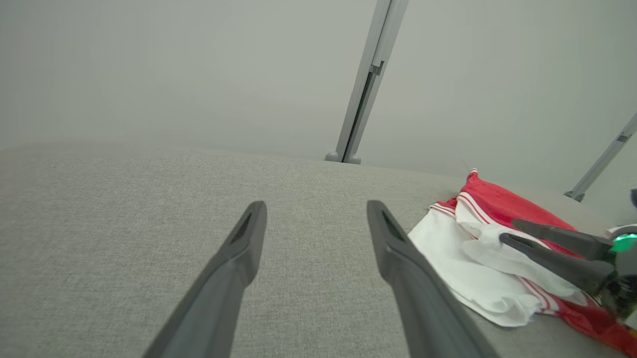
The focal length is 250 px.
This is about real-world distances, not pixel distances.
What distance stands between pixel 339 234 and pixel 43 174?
303 millimetres

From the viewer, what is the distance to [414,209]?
0.317m

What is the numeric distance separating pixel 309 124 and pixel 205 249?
1.721 ft

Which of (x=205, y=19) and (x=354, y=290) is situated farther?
(x=205, y=19)

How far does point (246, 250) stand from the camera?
7.9cm

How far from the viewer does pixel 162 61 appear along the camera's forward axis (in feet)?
1.798

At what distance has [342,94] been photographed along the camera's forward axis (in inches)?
25.72

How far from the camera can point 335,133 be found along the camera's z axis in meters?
0.704

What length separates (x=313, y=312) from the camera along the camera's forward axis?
0.172 metres

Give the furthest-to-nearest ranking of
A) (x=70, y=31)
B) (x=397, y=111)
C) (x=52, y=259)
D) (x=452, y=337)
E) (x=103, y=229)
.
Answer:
(x=397, y=111) → (x=70, y=31) → (x=103, y=229) → (x=52, y=259) → (x=452, y=337)

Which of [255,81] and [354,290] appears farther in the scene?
[255,81]

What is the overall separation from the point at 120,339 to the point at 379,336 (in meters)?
0.159

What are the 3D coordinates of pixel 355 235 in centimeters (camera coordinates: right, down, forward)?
(3.7, 5.7, 24.8)

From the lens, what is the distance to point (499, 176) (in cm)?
85.3

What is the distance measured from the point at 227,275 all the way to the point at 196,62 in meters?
0.616

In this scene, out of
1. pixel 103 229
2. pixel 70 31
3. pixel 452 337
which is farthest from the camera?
pixel 70 31

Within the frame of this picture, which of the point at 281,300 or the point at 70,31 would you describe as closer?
the point at 281,300

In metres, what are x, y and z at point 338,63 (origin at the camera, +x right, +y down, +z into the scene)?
(0.049, -0.275, 0.613)

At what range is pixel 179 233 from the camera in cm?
20.8

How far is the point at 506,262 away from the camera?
0.230 m

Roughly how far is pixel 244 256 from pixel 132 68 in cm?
65.4

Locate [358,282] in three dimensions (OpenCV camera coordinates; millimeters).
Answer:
(33, 84, 201)

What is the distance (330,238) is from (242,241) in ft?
0.535
